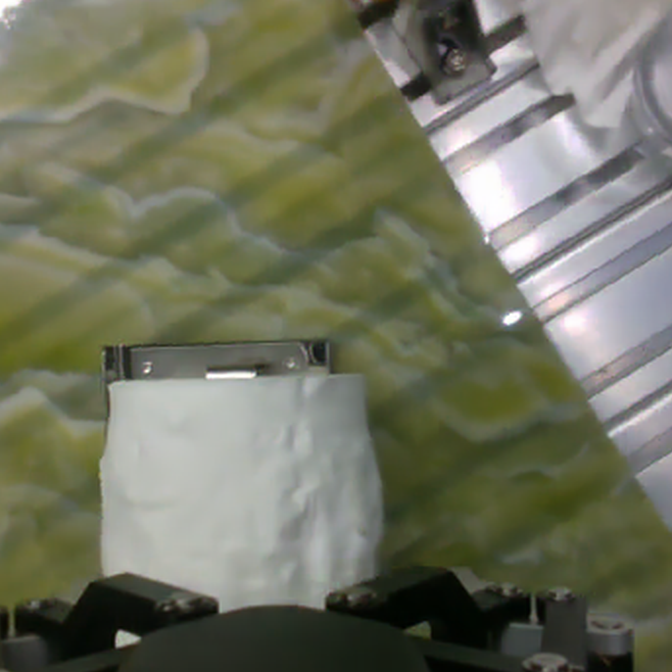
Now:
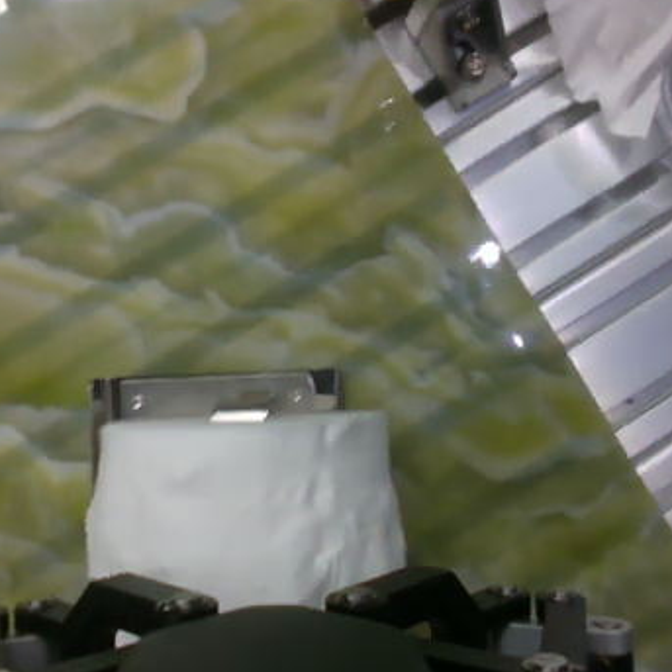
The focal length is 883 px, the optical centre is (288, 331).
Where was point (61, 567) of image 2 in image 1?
[80, 515]
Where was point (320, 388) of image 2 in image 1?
[313, 357]
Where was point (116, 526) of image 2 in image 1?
[125, 475]
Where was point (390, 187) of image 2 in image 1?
[379, 171]
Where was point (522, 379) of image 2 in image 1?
[500, 349]
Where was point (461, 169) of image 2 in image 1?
[444, 157]
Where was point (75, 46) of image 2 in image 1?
[91, 44]
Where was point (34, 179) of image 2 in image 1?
[52, 166]
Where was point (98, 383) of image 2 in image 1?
[111, 349]
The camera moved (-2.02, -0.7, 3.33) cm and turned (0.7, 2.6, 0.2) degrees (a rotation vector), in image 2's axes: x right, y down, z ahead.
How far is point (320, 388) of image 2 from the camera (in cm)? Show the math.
In image 1: (313, 357)
Lens distortion: small
Without the rotation = (313, 357) rotated by (-0.7, -2.6, -0.2) degrees = (273, 368)
Disparity in x = 273 - 320 = -47 px
Pixels from centre = 273 - 288 = -15 px
Depth = (focal length * move right - pixels from centre * move ahead) / disparity = (883 * (-2.02) - (-15) * 3.33) / (-47) = (-1783.66 - (-49.95)) / (-47) = -1733.71 / (-47) = 36.9 cm
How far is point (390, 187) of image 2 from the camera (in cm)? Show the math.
In image 1: (379, 171)
Lens distortion: small
Without the rotation = (379, 171) rotated by (-0.7, -2.6, -0.2) degrees = (338, 182)
Disparity in x = 338 - 390 = -52 px
Pixels from centre = 338 - 288 = 50 px
Depth = (focal length * move right - pixels from centre * move ahead) / disparity = (883 * (-2.02) - 50 * 3.33) / (-52) = (-1783.66 - 166.5) / (-52) = -1950.16 / (-52) = 37.5 cm
